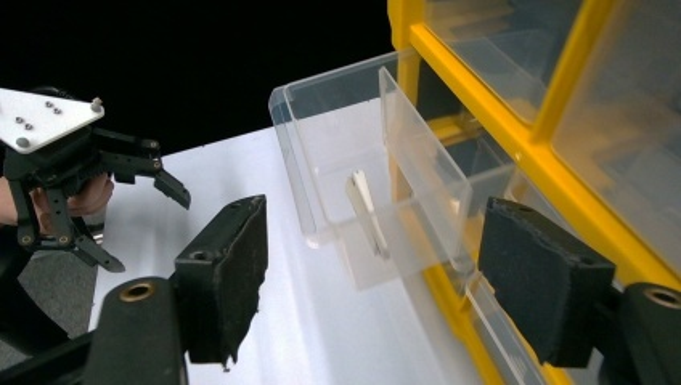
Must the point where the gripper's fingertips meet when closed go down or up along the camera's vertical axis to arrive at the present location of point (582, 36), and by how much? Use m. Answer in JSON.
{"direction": "up", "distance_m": 0.056}

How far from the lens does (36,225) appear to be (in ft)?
0.888

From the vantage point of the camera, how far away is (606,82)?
4.44 inches

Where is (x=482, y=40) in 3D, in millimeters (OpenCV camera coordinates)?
(71, -76, 174)

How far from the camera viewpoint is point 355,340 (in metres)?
0.313

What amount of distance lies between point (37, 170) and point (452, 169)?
1.041ft

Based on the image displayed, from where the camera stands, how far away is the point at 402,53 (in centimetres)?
23.7

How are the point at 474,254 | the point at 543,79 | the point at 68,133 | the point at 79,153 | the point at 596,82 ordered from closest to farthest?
the point at 596,82 < the point at 543,79 < the point at 474,254 < the point at 68,133 < the point at 79,153

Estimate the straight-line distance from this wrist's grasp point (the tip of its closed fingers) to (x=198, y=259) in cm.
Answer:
5.8

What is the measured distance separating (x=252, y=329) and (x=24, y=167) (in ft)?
0.755

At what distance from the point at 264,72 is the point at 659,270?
0.931 meters

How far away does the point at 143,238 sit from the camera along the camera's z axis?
0.415 m

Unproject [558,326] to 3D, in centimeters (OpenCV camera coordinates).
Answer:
(4.4, 2.7, 7.0)

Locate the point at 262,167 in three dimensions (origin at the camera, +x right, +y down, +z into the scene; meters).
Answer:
(-0.103, -0.033, 0.466)

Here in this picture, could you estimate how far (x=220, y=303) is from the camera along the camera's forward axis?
68mm

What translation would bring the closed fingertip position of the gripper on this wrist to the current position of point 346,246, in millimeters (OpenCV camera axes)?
(-6, 21, 67)

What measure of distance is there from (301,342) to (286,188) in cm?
18.9

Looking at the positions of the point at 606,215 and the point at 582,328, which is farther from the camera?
the point at 606,215

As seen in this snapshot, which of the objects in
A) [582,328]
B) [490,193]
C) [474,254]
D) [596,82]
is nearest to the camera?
[582,328]

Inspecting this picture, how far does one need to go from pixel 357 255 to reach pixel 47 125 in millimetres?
254

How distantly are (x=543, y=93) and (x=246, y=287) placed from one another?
14.0cm

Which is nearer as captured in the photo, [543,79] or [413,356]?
[543,79]

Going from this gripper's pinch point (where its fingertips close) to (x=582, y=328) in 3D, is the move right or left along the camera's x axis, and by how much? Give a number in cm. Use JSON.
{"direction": "right", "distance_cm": 4.0}

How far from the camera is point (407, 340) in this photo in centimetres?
30.8

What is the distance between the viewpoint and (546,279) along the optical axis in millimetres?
74

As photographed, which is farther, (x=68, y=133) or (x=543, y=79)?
(x=68, y=133)

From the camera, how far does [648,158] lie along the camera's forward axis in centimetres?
10.9
